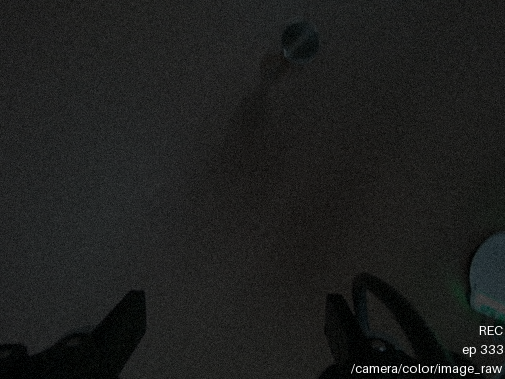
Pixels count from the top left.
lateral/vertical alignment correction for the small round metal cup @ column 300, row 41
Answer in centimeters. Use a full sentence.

For the TCP to aim directly at the small round metal cup @ column 300, row 41, the required in-plane correction is 6.4 cm to the right and 22.5 cm up.

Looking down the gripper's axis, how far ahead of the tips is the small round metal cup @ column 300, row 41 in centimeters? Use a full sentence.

Along the gripper's pointing direction, the small round metal cup @ column 300, row 41 lies ahead of the fingertips by 22.0 cm.

